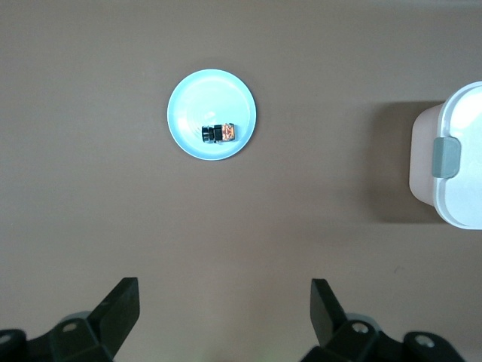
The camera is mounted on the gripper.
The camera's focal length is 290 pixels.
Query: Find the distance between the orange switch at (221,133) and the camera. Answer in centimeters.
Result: Somewhere near 59.8 centimeters.
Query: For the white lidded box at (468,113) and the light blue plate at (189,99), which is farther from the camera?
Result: The farther one is the light blue plate.
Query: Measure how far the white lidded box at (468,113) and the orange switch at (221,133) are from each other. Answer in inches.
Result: Close to 16.7 inches.
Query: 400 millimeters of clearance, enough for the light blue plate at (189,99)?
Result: yes
